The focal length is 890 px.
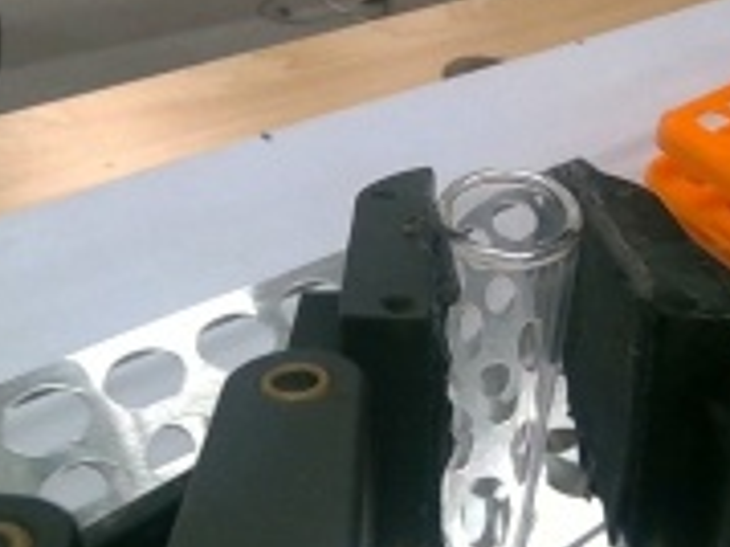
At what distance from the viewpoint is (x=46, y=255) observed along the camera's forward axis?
13.57 inches

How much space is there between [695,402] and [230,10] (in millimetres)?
1938

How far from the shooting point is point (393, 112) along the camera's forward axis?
42.9cm

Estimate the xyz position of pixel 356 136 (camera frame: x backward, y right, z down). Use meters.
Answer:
(-0.412, -0.003, -0.064)

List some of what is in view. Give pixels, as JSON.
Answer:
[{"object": "clear glass test tube", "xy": [491, 373]}]

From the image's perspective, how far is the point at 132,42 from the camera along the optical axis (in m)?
1.779

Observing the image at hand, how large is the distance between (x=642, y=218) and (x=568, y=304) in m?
0.014

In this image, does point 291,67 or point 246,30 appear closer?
point 291,67

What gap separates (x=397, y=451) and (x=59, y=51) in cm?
181.6

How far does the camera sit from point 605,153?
0.414 metres

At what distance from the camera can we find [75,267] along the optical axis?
1.118ft

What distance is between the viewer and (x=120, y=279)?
33.7 cm

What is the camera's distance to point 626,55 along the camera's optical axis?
0.485 meters

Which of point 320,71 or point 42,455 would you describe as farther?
point 320,71

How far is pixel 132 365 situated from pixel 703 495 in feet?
0.521

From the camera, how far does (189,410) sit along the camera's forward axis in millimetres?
202

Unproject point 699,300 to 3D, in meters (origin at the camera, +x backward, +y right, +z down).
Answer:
(-0.079, 0.030, 0.002)

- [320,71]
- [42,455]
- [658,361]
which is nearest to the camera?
[658,361]
